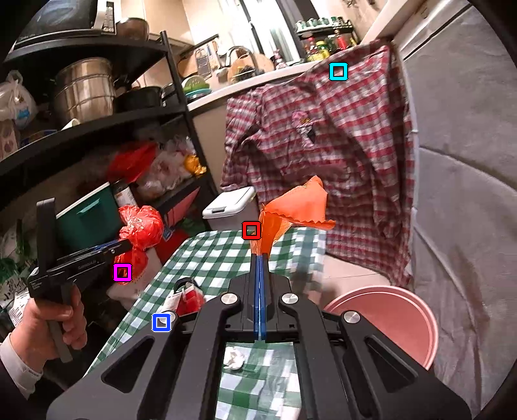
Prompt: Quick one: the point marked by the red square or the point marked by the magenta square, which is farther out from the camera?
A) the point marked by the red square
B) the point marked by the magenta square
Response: A

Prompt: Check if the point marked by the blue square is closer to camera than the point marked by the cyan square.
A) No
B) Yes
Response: B

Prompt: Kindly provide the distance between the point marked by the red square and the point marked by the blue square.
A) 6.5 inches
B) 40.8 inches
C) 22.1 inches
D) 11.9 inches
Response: C

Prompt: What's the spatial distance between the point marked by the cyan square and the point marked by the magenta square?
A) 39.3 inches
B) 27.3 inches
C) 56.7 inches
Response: B

